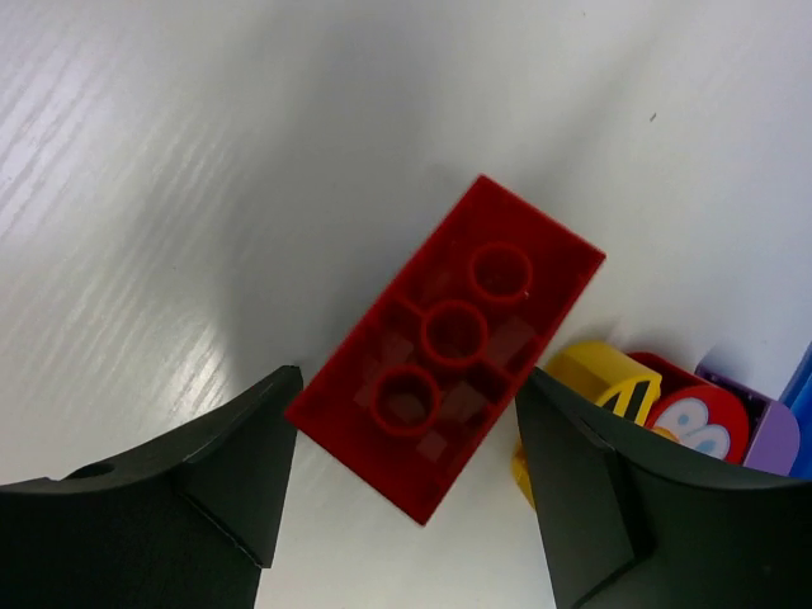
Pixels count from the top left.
Would a student be correct in claiming the camera is closer to the red lego at column 421, row 379 than to the purple lego at column 774, row 447? yes
Quick one: tapping the red lego at column 421, row 379 to move it farther from the purple lego at column 774, row 447. left or right side, as seen in the image? right
In a Ken Burns effect going from the red lego at column 421, row 379 to the purple lego at column 774, row 447, does the view drift right or left? right
